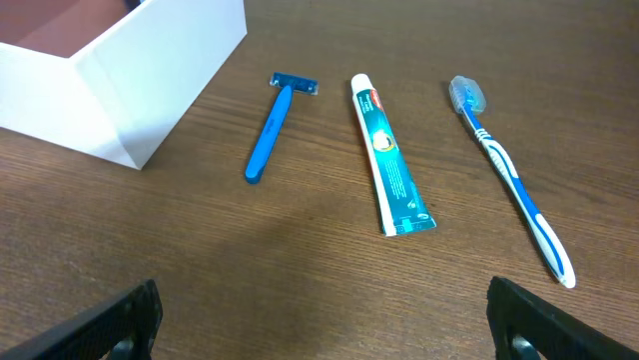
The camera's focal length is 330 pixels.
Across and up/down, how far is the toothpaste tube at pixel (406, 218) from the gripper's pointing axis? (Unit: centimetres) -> 6.0 cm right, 4.3 cm down
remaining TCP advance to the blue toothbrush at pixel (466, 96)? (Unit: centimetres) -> about 21.9 cm
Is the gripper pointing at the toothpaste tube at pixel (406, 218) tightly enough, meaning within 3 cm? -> no
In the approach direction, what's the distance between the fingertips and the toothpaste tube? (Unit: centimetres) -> about 11.5 cm
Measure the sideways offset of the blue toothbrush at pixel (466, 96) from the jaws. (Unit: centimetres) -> 13.1 cm right
